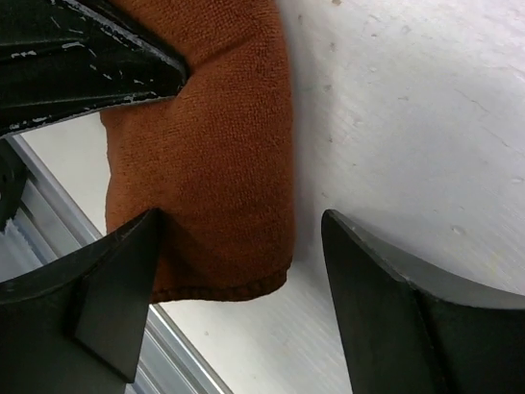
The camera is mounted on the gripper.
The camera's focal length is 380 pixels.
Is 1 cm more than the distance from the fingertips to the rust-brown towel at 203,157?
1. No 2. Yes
1.
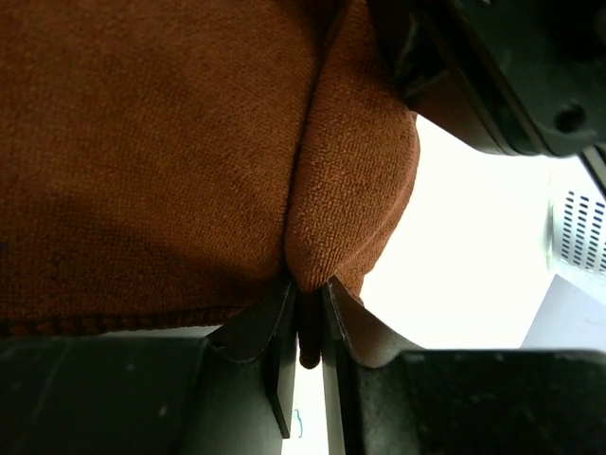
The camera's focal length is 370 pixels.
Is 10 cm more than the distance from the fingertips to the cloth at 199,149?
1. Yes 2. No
1.
